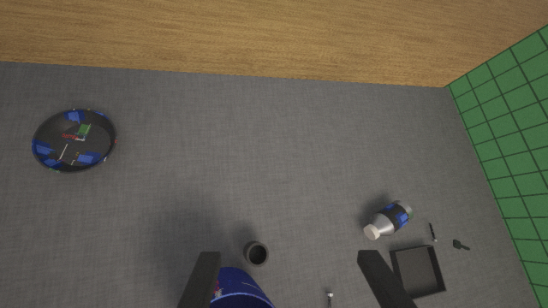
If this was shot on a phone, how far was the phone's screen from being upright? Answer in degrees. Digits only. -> 66
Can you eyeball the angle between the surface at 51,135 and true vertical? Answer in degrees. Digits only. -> 39
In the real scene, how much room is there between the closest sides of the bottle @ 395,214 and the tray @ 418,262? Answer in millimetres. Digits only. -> 38
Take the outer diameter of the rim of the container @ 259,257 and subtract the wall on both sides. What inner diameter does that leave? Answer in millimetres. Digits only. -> 30
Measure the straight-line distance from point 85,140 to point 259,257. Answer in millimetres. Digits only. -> 386
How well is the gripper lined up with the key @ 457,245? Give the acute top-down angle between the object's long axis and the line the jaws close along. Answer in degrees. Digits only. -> 20
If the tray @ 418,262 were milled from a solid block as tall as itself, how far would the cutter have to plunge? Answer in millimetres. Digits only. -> 17
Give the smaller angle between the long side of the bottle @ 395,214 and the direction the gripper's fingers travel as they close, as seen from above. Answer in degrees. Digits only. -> 27
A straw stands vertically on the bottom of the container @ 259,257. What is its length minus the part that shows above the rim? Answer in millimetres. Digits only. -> 48
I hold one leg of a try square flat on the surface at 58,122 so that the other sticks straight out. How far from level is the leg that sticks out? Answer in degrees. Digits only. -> 35
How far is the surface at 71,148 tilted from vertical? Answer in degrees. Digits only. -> 90
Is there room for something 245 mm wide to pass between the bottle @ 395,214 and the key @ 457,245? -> No.
